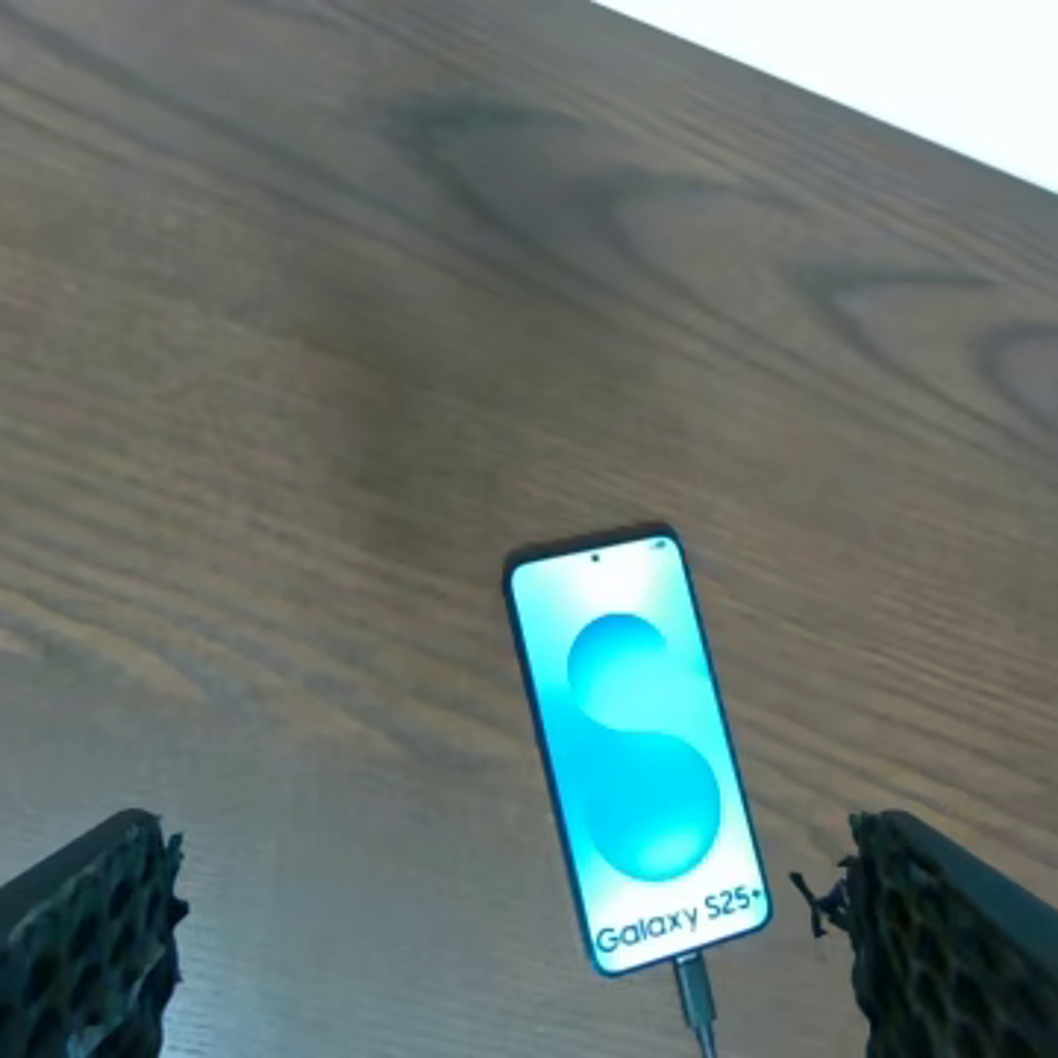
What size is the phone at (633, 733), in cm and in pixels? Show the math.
Physical size ≈ 16.1 cm
Opposite edges: (587, 535), (684, 950)
Size in pixels = √((684 − 587)² + (950 − 535)²) = 426 px
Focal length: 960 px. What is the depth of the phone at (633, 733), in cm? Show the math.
Depth = focal length × physical size / size in pixels = 960 × 16.1 / 426 = 36.3 cm
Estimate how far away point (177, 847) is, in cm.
32.3
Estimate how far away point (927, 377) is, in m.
0.443
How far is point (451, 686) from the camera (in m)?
0.362
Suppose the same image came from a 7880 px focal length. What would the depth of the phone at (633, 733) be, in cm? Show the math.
Depth = focal length × physical size / size in pixels = 7880 × 16.1 / 426 = 297.8 cm
